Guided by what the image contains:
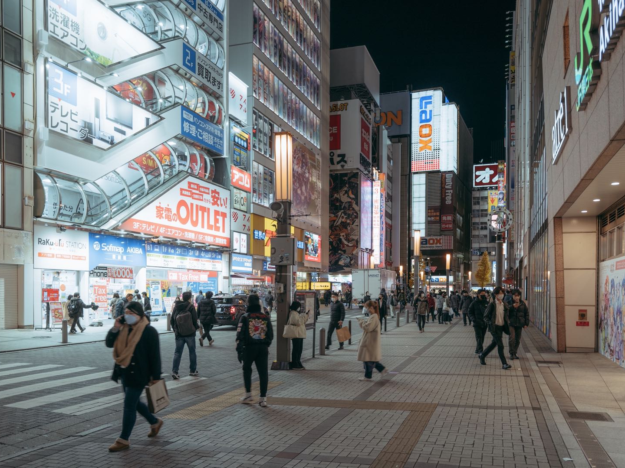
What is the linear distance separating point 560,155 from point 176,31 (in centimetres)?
2750

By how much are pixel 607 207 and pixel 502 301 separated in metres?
3.62

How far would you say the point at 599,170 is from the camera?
1052 centimetres

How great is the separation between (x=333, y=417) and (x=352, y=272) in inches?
1613

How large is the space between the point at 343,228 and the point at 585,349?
60770 mm

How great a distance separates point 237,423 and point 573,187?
8.67m

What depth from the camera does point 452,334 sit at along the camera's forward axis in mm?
24785

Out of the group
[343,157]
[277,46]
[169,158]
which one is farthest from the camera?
[343,157]

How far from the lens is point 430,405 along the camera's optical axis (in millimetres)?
9288

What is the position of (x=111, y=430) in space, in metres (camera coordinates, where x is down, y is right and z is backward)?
(2.60, -2.65, -7.85)

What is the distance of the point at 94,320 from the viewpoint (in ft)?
92.8

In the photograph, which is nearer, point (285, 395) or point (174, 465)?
point (174, 465)

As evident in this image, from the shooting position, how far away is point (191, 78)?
37.9m

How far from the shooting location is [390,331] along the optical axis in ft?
88.1

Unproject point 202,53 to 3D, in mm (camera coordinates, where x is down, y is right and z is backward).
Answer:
(-12105, -7381, -39850)

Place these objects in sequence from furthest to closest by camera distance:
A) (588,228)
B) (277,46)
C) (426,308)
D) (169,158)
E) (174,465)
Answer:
(277,46) > (169,158) > (426,308) > (588,228) > (174,465)

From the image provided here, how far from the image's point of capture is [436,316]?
3997cm

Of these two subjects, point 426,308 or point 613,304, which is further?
point 426,308

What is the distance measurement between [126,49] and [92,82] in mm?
4231

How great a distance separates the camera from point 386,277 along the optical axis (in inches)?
1946

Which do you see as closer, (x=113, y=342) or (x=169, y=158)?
(x=113, y=342)

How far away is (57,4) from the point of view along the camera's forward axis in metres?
26.0

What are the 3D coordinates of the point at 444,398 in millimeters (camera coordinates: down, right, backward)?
(2740, 2185, -9914)
